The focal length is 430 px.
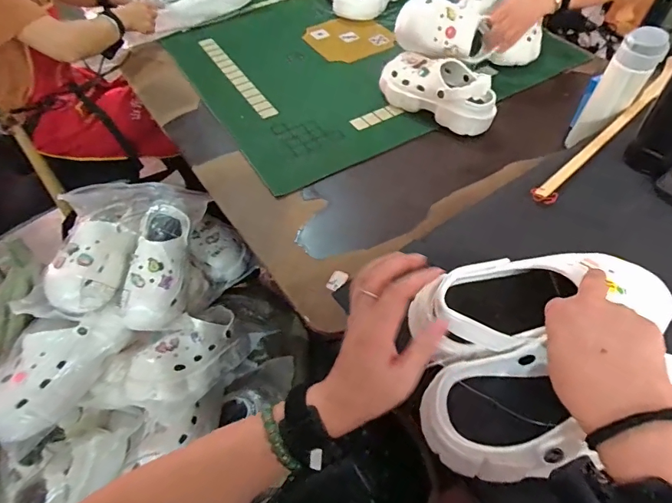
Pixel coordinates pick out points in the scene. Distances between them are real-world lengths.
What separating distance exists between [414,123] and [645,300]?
609mm

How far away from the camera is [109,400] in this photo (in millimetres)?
743

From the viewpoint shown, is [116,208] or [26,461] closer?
[26,461]

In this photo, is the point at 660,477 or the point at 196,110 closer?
the point at 660,477

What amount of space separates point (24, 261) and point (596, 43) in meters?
1.509

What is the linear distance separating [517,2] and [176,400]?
3.337ft

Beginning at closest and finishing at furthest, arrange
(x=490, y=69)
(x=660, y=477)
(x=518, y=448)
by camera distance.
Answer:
(x=660, y=477)
(x=518, y=448)
(x=490, y=69)

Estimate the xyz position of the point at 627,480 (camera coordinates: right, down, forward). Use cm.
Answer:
(17.3, 13.6, 25.5)

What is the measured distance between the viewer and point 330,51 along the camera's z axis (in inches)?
42.81

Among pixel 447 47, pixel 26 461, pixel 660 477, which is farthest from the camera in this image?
pixel 447 47

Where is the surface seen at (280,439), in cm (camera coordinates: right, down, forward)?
(-4.6, 15.6, 35.6)

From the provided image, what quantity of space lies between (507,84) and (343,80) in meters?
0.378

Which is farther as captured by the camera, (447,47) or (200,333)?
(447,47)

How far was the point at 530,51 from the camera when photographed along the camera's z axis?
39.29 inches

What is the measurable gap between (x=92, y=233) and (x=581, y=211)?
0.798 m

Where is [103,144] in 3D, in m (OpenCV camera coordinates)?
(-0.608, -0.280, 1.124)

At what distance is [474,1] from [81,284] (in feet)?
3.456

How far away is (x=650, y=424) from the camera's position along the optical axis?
0.259 m

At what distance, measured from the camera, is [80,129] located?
1.043 meters

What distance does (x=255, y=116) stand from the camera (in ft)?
3.041

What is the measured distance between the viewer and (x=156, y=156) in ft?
4.044

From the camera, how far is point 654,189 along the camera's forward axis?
0.623m

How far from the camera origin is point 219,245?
926mm
